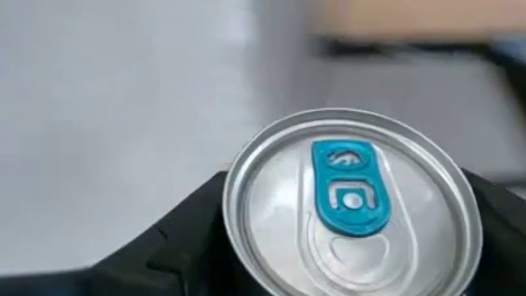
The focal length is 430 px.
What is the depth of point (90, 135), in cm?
28.0
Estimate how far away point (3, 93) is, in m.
0.291
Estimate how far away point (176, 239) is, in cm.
6.9
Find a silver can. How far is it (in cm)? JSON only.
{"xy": [353, 217], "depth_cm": 7.8}
